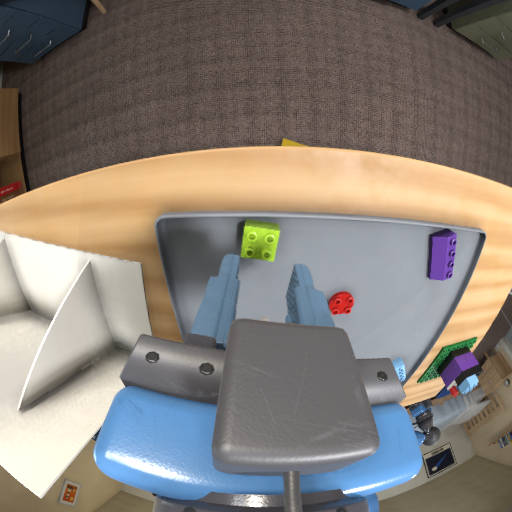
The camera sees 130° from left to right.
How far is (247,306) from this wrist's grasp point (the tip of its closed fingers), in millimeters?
118

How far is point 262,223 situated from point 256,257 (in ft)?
0.106

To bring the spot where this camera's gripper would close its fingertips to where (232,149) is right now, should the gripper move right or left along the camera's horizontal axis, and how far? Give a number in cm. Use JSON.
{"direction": "left", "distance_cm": 2.7}

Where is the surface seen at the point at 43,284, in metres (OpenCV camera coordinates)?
(-0.376, 0.050, 0.273)

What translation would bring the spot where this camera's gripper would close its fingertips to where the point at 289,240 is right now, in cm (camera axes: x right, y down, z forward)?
(2.8, -3.0, 6.6)

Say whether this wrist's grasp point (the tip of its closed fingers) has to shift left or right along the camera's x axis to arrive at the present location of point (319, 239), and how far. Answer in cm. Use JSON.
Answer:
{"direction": "right", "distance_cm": 5.8}

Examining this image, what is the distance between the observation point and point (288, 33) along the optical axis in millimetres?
667

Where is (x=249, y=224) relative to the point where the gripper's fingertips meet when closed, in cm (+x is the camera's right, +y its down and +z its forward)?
(-1.2, -4.2, 4.4)

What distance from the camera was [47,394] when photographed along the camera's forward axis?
0.143 m

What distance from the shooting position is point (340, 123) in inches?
34.35

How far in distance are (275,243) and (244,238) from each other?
0.028 metres

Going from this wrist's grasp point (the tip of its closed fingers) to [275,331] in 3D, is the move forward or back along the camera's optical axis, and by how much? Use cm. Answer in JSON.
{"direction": "back", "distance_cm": 10.6}

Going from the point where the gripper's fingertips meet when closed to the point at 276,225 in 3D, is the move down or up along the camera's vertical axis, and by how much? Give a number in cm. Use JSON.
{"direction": "up", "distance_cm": 4.3}

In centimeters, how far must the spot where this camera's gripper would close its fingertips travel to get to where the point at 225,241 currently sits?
8.2

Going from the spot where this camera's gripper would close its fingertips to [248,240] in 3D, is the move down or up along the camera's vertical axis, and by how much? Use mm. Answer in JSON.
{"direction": "up", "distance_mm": 28}

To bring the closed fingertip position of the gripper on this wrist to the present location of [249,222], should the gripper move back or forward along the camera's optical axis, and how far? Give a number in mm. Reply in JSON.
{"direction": "forward", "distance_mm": 49}

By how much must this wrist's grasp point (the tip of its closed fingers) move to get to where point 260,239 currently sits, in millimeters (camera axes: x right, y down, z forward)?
(-2, -29, 45)

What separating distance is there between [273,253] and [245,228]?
0.116 ft

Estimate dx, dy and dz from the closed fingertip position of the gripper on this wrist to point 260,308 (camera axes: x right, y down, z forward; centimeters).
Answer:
(0.0, 4.9, 10.8)

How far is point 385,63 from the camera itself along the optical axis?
0.689 metres
